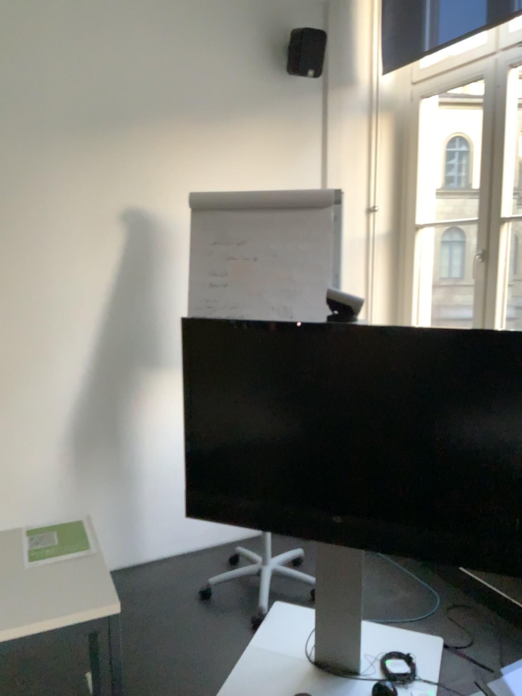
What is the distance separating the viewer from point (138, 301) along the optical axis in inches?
117

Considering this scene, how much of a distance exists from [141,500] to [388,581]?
4.39 ft

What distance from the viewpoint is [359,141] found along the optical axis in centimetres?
343

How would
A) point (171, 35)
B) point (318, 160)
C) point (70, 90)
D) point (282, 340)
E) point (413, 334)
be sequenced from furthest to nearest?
point (318, 160), point (171, 35), point (70, 90), point (282, 340), point (413, 334)

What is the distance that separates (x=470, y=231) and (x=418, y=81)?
3.41 ft

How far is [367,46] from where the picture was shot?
11.0 feet

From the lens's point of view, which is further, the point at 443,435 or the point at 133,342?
the point at 133,342

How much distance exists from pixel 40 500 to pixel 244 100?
2307mm

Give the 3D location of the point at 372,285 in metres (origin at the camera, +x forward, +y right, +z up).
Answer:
(3.62, 0.70, 0.34)

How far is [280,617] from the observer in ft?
8.50

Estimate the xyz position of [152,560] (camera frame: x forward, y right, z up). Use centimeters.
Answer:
(316, -58, -119)

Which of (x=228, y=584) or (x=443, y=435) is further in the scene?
(x=228, y=584)

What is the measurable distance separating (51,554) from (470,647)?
1781 mm

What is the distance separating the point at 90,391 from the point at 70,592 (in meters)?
1.43

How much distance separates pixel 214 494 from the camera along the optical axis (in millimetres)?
2357

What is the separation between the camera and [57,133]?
2.70m

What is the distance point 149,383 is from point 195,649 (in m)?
1.27

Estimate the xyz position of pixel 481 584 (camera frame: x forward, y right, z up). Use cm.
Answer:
(271, 103, -113)

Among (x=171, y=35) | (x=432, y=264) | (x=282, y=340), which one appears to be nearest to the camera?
(x=282, y=340)

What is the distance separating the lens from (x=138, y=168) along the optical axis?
9.50 ft

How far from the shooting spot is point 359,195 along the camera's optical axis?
11.4 ft

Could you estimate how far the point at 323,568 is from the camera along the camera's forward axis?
2273 millimetres

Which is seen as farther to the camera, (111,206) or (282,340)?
(111,206)
